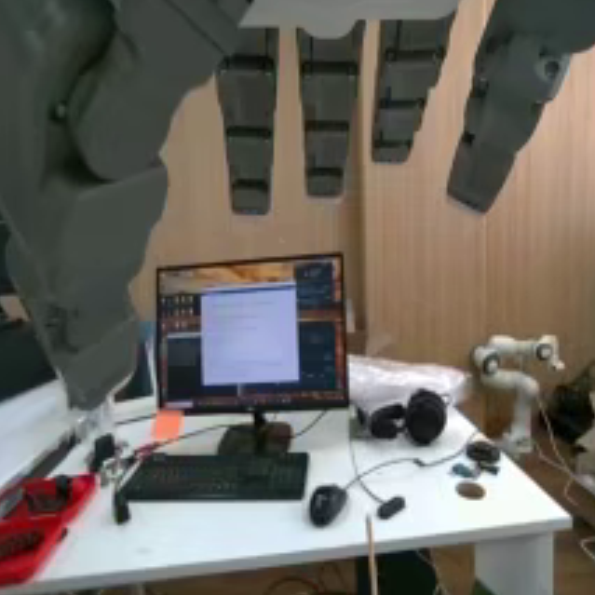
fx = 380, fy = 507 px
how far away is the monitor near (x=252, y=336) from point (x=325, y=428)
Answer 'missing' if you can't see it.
roughly 0.31m
